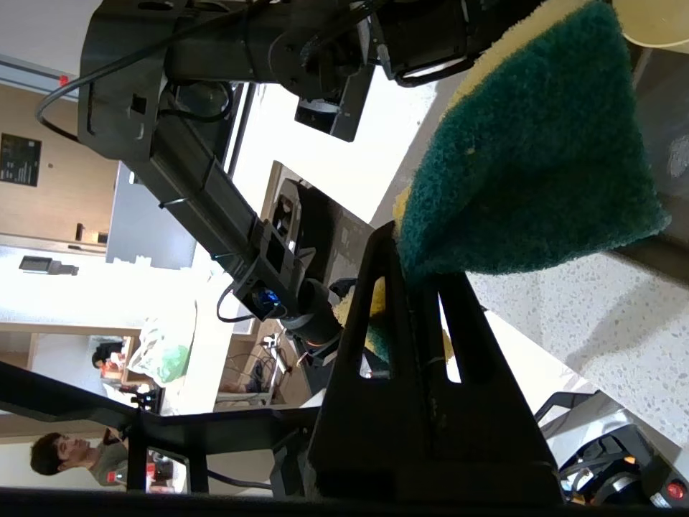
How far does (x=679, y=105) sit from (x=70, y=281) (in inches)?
142.99

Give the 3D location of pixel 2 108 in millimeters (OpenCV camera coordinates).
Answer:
(-2027, -888, 2809)

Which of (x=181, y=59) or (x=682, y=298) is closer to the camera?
(x=682, y=298)

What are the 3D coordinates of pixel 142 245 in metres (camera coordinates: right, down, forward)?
(-0.762, -0.051, 1.780)

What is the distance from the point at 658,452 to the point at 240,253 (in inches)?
33.98

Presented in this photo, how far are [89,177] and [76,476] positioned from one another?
1.94 m

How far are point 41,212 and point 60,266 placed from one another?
0.39 m

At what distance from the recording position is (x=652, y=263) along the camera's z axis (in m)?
0.35

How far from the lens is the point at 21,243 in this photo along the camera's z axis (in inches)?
123.86

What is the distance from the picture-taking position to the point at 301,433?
13.93 inches

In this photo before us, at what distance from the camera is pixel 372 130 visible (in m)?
0.73

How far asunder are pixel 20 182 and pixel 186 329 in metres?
2.10

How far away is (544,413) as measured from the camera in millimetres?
1098

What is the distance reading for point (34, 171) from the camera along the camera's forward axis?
3.01 m

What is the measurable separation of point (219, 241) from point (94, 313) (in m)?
3.33

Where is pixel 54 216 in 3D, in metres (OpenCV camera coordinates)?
(-1.935, -0.282, 3.159)

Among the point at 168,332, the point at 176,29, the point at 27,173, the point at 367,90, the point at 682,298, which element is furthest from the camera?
the point at 27,173

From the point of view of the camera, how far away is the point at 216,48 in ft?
1.26

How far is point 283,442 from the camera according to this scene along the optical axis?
0.36 meters

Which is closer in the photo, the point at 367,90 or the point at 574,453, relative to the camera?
the point at 367,90

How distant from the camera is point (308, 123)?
97.9cm

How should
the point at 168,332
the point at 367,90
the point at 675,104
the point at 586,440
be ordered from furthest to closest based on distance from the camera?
the point at 168,332 → the point at 586,440 → the point at 367,90 → the point at 675,104

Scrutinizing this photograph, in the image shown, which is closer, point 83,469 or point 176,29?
point 176,29
